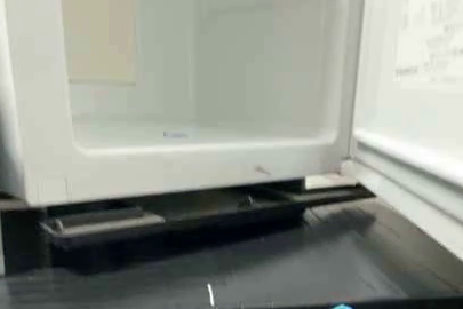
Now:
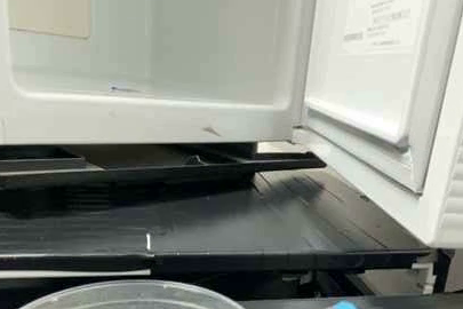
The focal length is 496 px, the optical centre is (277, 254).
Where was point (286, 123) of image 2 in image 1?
[334, 156]
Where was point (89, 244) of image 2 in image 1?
[153, 300]
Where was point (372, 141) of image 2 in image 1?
[436, 181]
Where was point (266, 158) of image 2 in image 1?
[316, 193]
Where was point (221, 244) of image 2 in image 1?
[282, 293]
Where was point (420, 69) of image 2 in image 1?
out of view
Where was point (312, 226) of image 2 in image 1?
[373, 266]
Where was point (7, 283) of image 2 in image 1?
out of view
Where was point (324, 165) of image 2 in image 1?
[373, 195]
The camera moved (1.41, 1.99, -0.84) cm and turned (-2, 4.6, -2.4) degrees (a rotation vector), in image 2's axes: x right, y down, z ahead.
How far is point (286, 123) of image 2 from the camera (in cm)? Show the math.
Match in image 1: (334, 156)
Lens distortion: small
With the camera's turn undone = (334, 156) rotated by (2, -4.6, 2.4) degrees = (299, 140)
Shift in y = 140 − 123 = 17 px
Pixels from centre = 140 − 254 = -114 px
Depth = (focal length × move down − pixels from centre × move ahead) / shift = (496 × 1.99 − (-114) × (-0.84)) / 17 = (987.04 − 95.76) / 17 = 891.28 / 17 = 52.4 cm
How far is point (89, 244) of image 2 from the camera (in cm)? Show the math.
Match in image 1: (153, 300)
Lens distortion: small
With the camera's turn undone = (153, 300) rotated by (2, -4.6, 2.4) degrees = (109, 277)
Shift in y = 277 − 244 = 33 px
Pixels from centre = 277 − 254 = 23 px
Depth = (focal length × move down − pixels from centre × move ahead) / shift = (496 × 1.99 − 23 × (-0.84)) / 33 = (987.04 − (-19.32)) / 33 = 1006.36 / 33 = 30.5 cm
